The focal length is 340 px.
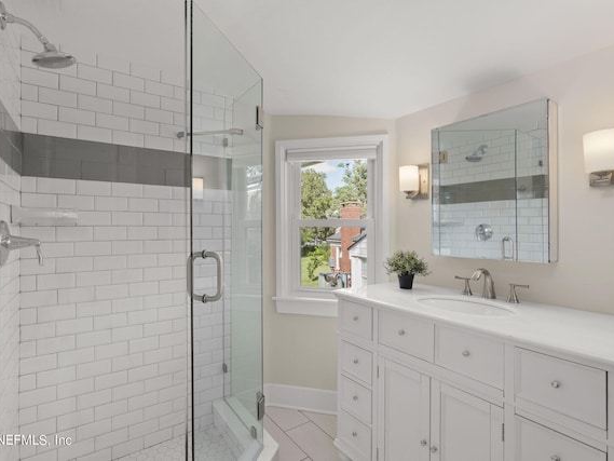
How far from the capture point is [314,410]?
8.17 ft

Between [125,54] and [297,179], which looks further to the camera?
[297,179]

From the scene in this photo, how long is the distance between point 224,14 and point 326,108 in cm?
110

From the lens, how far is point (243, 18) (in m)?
1.45

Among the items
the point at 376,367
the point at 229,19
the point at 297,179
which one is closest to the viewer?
the point at 229,19

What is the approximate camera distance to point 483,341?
4.34 ft

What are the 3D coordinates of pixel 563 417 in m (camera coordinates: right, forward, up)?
(0.83, 1.11, -0.60)

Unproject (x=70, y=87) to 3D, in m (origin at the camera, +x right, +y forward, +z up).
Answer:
(-1.30, 1.81, 0.78)

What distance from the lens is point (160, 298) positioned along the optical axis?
2.08 meters

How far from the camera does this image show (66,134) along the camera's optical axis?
181cm

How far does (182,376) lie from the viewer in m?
2.15

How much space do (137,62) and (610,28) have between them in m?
2.31

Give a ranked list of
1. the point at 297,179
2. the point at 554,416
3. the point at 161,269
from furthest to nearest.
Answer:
the point at 297,179 → the point at 161,269 → the point at 554,416

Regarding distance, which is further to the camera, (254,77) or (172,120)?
(172,120)

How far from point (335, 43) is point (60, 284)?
1.89 m

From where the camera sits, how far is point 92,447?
184cm

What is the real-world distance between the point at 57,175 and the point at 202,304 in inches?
44.5

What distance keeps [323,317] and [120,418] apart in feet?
4.65

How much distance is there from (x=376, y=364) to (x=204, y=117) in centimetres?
145

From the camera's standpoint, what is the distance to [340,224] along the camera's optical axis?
102 inches

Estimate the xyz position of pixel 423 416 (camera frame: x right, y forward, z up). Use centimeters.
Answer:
(52, 153, -83)

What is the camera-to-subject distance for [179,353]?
6.99 ft

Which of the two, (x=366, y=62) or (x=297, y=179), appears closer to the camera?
(x=366, y=62)
